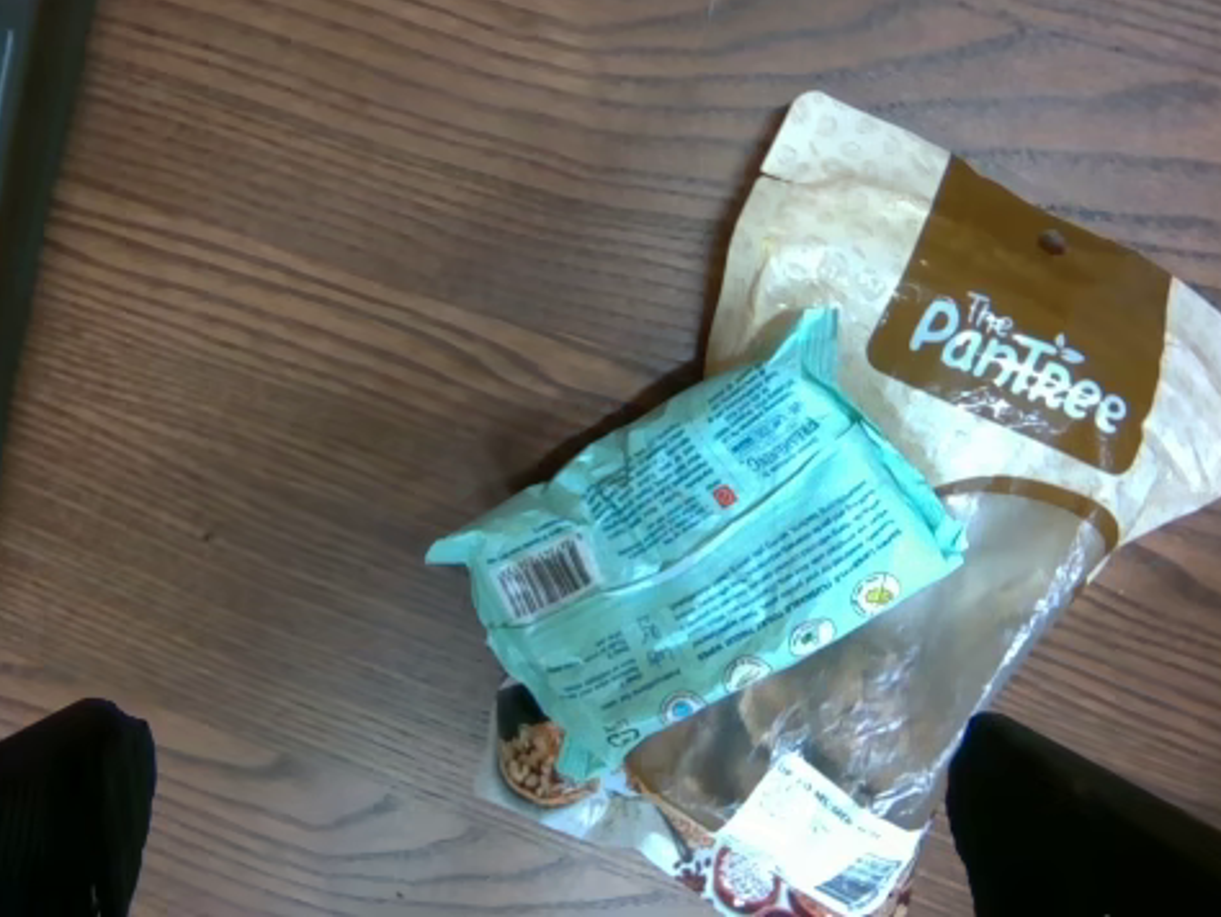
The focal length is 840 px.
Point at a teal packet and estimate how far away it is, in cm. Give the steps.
Location: (740, 526)
Opposite edges: (508, 669), (883, 438)
Size in the image = √((883 - 508)² + (669 - 438)²) = 440 px
Real size ≈ 11.4 cm
Distance = focal length · real size / size in the image = 840 · 11.4 / 440 = 21.8 cm
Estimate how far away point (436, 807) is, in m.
0.28
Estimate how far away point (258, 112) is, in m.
0.26
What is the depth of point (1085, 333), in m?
0.21
